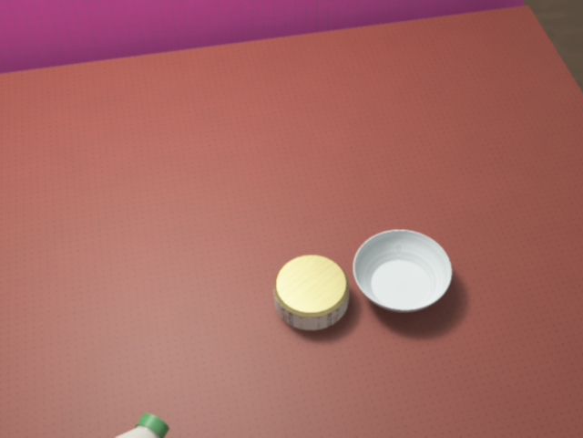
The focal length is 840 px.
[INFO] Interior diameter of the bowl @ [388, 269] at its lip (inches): 4.3 in
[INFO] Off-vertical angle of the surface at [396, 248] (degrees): 40 degrees
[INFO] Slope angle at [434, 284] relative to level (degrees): 46 degrees
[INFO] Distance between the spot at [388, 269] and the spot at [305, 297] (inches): 4.6 in
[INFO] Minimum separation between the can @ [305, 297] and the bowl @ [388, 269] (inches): 0.3 in
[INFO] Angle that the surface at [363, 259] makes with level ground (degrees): 57 degrees
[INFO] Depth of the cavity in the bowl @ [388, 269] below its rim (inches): 1.2 in
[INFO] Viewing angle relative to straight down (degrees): 39 degrees
